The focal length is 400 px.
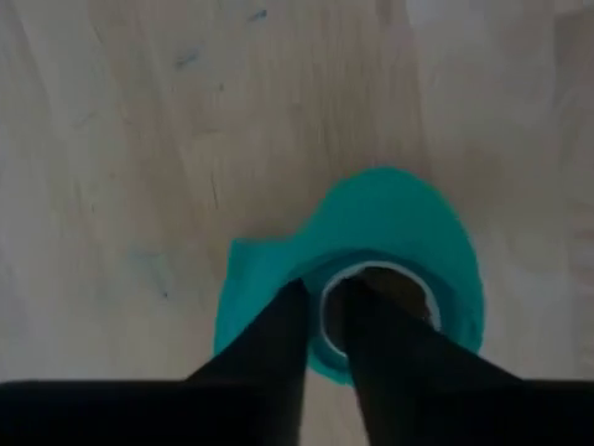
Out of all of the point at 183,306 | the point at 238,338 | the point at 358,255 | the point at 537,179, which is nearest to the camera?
the point at 238,338

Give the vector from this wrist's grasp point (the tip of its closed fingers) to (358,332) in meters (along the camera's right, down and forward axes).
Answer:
(0.005, 0.004, -0.023)

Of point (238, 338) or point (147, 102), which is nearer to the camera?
point (238, 338)

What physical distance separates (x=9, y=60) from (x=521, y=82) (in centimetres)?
17.9

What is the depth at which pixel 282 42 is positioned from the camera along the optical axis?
134mm

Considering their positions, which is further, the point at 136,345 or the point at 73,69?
the point at 136,345

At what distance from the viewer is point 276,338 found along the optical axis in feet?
0.226

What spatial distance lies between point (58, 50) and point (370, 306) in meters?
0.140

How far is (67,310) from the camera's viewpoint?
16.8 centimetres

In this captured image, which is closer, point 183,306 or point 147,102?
point 147,102

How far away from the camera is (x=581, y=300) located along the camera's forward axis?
0.149 meters

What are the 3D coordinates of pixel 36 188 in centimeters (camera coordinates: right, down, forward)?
(-10.3, -1.3, 15.5)

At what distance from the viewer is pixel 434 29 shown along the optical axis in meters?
0.129

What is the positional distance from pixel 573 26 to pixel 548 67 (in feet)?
0.043

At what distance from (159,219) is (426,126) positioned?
0.104 metres

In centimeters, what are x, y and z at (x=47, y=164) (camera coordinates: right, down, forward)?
(-9.7, -2.3, 15.2)

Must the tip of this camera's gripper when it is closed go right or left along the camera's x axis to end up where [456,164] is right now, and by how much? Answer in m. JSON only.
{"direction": "right", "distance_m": 0.047}

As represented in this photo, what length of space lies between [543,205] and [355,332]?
95mm

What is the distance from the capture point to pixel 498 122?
0.443 ft

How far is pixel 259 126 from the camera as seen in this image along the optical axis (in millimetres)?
142

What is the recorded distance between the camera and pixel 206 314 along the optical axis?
0.163 metres

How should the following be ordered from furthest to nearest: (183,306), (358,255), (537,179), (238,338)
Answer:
(183,306)
(537,179)
(358,255)
(238,338)

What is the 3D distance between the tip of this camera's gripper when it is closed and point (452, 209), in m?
0.061

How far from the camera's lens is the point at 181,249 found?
0.157 meters

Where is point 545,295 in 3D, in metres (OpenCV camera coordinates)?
(0.092, 0.027, 0.149)

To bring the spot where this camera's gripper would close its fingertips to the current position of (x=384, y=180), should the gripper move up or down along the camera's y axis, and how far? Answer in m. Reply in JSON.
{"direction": "up", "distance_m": 0.035}

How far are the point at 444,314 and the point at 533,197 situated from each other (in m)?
0.062
